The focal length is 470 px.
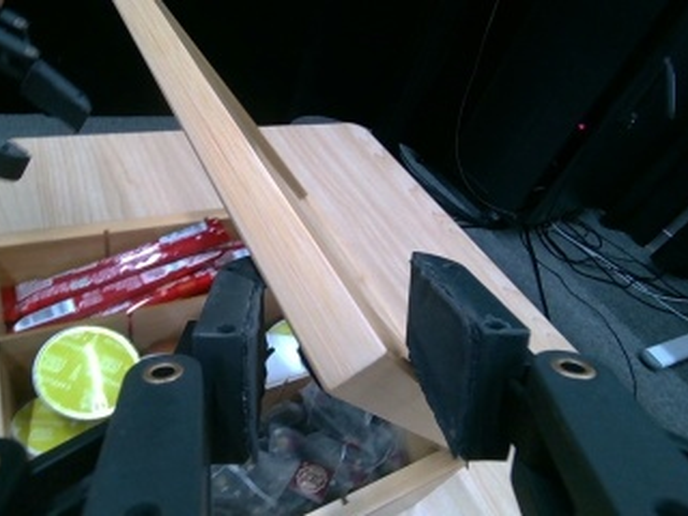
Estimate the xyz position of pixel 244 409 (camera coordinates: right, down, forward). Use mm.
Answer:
(-16, 24, 72)

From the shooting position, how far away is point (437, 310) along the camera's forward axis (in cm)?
8.7

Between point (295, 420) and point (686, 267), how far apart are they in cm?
215.3

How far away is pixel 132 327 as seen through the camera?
268mm

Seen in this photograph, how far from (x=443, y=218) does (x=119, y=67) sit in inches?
50.06

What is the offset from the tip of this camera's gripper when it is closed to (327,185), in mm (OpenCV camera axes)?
(-17, -90, 428)

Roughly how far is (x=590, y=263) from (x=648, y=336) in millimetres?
332

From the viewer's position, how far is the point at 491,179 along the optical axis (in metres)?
1.721

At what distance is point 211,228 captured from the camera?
0.325 metres

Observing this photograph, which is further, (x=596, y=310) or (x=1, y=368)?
(x=596, y=310)

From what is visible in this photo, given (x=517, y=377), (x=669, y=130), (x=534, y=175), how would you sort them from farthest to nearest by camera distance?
(x=669, y=130)
(x=534, y=175)
(x=517, y=377)

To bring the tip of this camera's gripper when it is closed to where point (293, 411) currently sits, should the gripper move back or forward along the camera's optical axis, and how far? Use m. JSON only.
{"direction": "forward", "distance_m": 0.157}

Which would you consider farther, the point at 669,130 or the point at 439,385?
the point at 669,130

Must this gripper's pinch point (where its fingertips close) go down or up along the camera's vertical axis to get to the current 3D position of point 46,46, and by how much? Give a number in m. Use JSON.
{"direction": "up", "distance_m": 0.600}

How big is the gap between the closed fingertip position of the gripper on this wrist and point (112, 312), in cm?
21.3

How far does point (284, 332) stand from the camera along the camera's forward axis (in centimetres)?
30.4

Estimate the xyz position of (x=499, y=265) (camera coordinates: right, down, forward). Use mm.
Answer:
(537, 26, 1686)

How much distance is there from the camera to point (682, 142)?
1.846 meters

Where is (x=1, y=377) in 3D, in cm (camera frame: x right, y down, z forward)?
(-17.1, 6.0, 21.6)

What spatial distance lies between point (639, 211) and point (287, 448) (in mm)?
2210

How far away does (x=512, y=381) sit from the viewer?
0.075 m

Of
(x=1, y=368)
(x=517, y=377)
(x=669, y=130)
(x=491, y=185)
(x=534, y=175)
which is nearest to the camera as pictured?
(x=517, y=377)

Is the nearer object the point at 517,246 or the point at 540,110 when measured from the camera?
the point at 540,110

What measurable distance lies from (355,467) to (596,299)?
5.562ft

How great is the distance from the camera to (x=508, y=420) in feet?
0.248

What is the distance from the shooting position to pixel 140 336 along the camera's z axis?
27.7cm

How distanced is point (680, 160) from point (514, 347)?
222.9 centimetres
